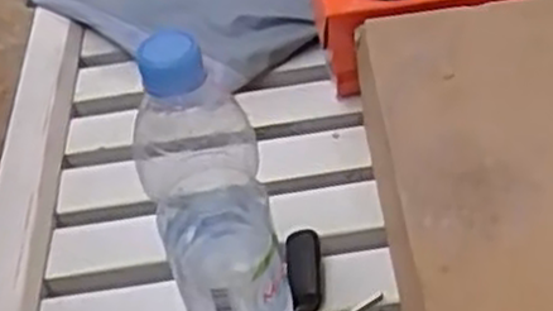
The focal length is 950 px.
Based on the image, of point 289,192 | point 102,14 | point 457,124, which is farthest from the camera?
point 102,14

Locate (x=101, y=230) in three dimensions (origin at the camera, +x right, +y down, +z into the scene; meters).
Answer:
(-0.133, 0.057, 0.741)

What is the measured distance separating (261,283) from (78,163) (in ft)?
0.925

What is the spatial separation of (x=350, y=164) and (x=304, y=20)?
0.160m

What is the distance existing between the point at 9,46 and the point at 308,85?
3.320 ft

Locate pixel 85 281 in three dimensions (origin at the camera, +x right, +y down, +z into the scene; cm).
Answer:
(-13.8, 9.1, 70.5)

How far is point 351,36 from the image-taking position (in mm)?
723

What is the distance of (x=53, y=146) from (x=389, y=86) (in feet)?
1.009

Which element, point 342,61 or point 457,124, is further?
point 342,61

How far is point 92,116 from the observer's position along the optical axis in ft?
2.774

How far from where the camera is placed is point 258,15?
860 millimetres

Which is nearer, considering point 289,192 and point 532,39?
point 532,39

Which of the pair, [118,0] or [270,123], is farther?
[118,0]

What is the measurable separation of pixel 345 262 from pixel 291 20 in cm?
26.7

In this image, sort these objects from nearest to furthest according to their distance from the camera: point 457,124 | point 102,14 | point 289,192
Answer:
1. point 457,124
2. point 289,192
3. point 102,14

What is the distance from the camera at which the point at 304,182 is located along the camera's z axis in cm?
74.5

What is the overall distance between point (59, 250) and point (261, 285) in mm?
220

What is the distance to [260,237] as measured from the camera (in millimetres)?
591

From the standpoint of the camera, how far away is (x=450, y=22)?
70.5 cm

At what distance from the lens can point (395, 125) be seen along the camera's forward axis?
0.620m

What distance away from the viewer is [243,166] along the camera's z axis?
72.6 cm

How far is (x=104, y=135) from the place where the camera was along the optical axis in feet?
2.698

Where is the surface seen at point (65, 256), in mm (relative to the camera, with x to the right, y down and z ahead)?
(-158, 75, 732)
